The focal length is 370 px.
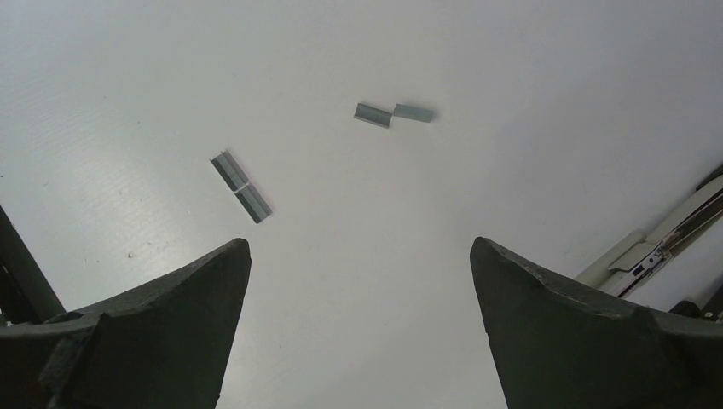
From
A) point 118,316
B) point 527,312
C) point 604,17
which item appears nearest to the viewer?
point 118,316

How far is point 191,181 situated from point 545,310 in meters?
0.312

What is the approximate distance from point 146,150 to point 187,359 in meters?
0.287

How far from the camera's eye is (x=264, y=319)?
1.062 feet

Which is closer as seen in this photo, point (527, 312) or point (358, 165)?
point (527, 312)

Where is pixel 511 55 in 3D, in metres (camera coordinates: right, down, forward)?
(0.141, -0.144, 0.351)

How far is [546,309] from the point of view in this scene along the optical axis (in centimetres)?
8.9

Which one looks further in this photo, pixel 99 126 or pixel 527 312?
pixel 99 126

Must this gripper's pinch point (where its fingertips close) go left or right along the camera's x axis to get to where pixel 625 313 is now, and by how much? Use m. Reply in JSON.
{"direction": "right", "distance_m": 0.056}

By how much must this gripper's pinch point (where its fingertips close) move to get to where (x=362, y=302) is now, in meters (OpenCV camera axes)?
(0.000, 0.071, 0.181)

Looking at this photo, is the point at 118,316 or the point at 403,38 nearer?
the point at 118,316

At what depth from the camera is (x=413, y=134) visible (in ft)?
1.117

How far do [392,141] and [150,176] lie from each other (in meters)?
0.219

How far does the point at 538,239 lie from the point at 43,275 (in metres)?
0.444

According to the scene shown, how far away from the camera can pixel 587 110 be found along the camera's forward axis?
0.353m

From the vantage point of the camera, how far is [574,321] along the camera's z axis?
78 mm

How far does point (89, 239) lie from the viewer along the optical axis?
0.317m

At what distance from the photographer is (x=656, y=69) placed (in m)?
0.360

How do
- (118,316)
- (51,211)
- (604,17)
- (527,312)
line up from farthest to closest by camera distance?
(604,17), (51,211), (527,312), (118,316)

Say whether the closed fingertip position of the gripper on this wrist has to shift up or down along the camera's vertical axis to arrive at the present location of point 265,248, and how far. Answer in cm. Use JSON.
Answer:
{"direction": "down", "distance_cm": 2.2}

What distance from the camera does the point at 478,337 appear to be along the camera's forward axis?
0.336m

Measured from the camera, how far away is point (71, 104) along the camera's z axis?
0.321 m

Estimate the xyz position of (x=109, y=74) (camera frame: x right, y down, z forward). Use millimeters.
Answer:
(-229, -117, 325)

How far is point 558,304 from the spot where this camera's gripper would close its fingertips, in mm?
80

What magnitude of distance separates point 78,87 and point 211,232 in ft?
0.576

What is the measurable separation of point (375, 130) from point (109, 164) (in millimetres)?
239

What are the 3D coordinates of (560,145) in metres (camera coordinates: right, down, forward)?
(0.188, -0.057, 0.350)
